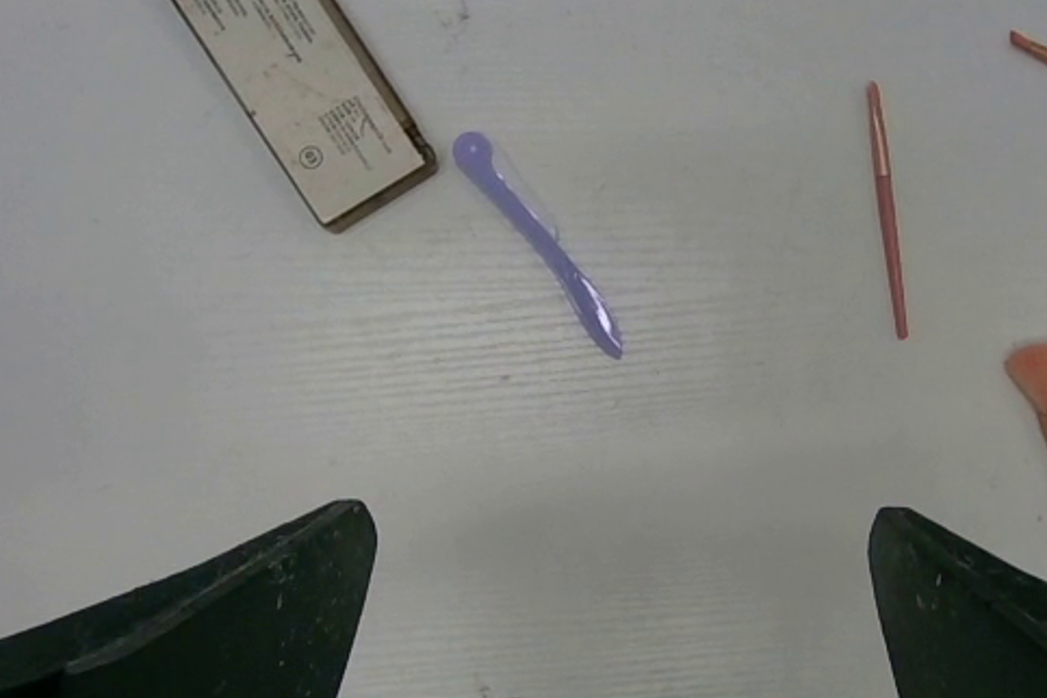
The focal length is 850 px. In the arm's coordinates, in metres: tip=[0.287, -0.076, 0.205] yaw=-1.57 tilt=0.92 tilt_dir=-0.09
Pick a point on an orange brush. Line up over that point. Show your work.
Orange brush: at (1039, 365)
Spot straight below the gripper: (584, 480)
Error right in the image: about 0.188 m
Error up in the image: about 0.047 m
Image right, in the arm's axes = (cos(yaw), sin(yaw)) = (cos(-1.57), sin(-1.57)) = (0.001, -1.000)
Image up, in the arm's axes = (-sin(yaw), cos(yaw)) = (1.000, 0.001)
Move = error right * image right + error up * image up = 0.188 * (0.001, -1.000) + 0.047 * (1.000, 0.001) = (0.047, -0.188) m
New position = tip + move = (0.287, -0.076) + (0.047, -0.188) = (0.334, -0.264) m
Distance to move = sqrt(0.047^2 + (-0.188)^2) = 0.194 m
Already lined up (within 0.02 m)? 0.194 >= 0.02, so no
